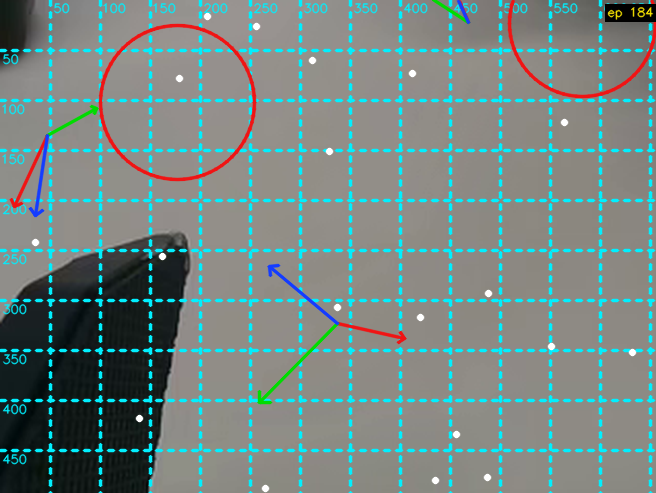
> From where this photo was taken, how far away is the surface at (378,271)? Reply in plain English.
From the lens, the surface at (378,271) is about 0.233 metres away.
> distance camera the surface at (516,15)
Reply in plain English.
The surface at (516,15) has a depth from the camera of 0.331 metres.
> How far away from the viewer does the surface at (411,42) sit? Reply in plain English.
The depth of the surface at (411,42) is 0.313 metres.
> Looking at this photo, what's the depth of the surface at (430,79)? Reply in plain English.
Measured from the camera, the surface at (430,79) is 0.298 metres away.
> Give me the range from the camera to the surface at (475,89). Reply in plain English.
The surface at (475,89) sits 0.294 metres from the camera.
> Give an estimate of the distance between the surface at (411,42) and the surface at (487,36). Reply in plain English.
Taking depth into account, the surface at (411,42) and the surface at (487,36) are 0.033 metres apart.
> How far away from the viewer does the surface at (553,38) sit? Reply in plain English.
Measured from the camera, the surface at (553,38) is 0.321 metres away.
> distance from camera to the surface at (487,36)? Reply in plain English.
The distance between the lens and the surface at (487,36) is 0.319 metres.
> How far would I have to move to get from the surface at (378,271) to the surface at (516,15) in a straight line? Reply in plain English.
The actual distance between the surface at (378,271) and the surface at (516,15) is close to 0.157 metres.
